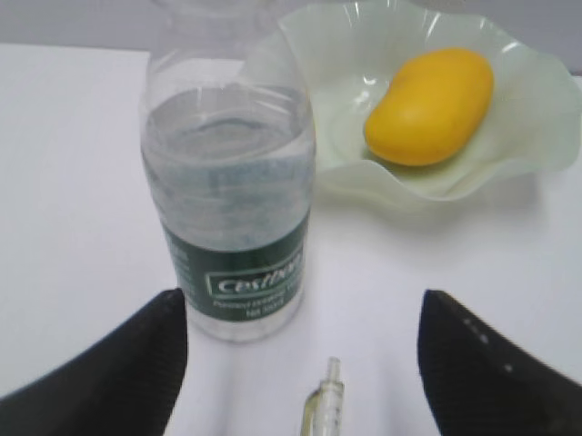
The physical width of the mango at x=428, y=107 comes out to 0.06 meters.
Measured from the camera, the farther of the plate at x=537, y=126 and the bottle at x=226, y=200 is the plate.
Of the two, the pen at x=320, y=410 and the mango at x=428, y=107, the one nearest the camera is the pen.
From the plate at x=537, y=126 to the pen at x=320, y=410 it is 0.21 meters.
